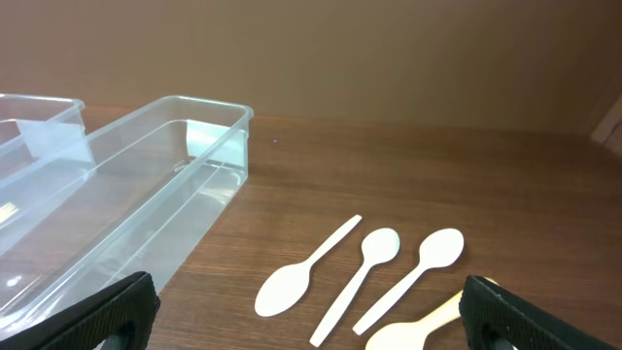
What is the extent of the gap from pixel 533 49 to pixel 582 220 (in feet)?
1.03

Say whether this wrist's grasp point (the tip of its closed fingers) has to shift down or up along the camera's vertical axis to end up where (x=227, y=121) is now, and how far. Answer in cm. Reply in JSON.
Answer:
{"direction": "up", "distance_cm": 10.5}

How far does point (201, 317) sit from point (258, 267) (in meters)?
0.07

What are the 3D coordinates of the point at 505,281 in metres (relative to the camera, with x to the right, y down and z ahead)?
(0.202, 0.110, 0.319)

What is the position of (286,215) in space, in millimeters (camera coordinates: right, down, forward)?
(-27, 51, 386)

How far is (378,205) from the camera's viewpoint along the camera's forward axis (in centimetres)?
41.0

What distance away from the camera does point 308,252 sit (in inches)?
13.30

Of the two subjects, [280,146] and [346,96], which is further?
[346,96]

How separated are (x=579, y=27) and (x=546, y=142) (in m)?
0.20

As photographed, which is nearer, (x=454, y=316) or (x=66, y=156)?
(x=454, y=316)

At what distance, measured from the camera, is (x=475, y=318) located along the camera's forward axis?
87 mm

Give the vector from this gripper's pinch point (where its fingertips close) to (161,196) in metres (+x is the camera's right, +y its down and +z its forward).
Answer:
(-0.118, -0.016, 0.158)

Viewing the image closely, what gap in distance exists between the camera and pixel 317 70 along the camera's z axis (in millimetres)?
581

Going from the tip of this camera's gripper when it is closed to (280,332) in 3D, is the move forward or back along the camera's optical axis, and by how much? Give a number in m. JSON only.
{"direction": "forward", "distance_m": 0.168}

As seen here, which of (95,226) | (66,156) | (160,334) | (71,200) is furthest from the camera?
(95,226)

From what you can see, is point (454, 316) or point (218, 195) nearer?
point (454, 316)

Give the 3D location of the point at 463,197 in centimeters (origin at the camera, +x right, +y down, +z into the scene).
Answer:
(21.4, 3.3, 43.5)

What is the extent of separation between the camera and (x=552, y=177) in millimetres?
492

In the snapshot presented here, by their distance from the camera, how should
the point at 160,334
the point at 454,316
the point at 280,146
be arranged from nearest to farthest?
the point at 160,334 → the point at 454,316 → the point at 280,146

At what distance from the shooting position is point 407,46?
0.55 metres

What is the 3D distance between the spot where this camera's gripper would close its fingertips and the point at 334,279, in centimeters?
22.8

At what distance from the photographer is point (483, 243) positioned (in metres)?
0.36

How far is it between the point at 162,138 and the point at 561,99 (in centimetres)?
70.8

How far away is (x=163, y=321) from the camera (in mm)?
265

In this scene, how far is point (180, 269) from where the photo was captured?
310 mm

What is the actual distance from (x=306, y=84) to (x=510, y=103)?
39.6 centimetres
